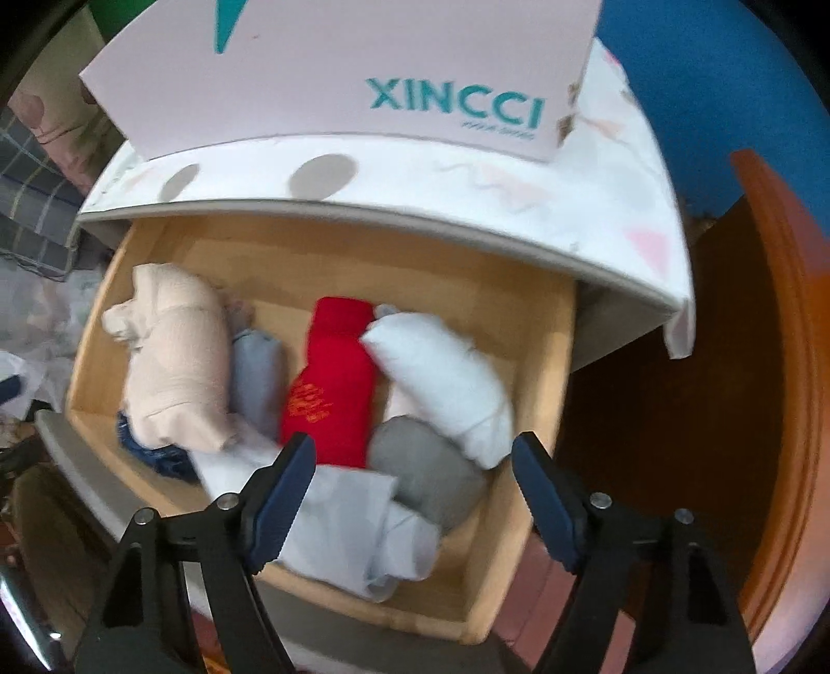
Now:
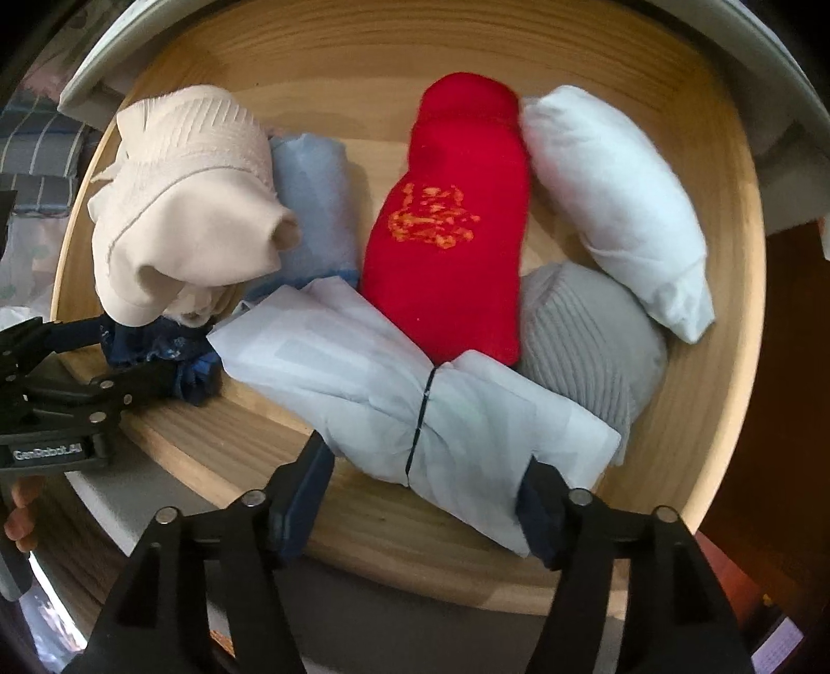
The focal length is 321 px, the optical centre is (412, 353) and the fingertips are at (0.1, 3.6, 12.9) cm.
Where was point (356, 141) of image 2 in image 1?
[291, 310]
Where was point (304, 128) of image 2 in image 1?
[258, 295]
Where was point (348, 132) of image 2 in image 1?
[287, 302]
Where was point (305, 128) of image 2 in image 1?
[258, 296]
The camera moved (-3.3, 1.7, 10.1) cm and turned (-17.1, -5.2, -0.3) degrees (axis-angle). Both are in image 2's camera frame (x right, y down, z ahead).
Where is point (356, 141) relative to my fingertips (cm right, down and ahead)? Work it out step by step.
Same point in image 1: (291, 310)
Lens distortion: too large to triangulate
Estimated depth: about 19.3 cm
Right of the camera: about -4.1 cm
Down from the camera: about -15.4 cm
Offset = (right, down, depth) - fingertips = (-4.1, -15.4, 19.3) - (0.1, 3.6, 12.9) = (-4.2, -19.0, 6.4) cm
Is that point where the fingertips would close? no
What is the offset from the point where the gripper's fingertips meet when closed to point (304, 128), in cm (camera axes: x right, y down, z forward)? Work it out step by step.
Same point in image 1: (258, 295)
Lens distortion: too large to triangulate
Estimated depth: about 19.8 cm
Right of the camera: about -8.6 cm
Down from the camera: about -18.0 cm
Offset = (right, down, depth) - fingertips = (-8.6, -18.0, 19.8) - (0.1, 3.6, 12.9) = (-8.7, -21.6, 6.9) cm
Is that point where the fingertips would close? no
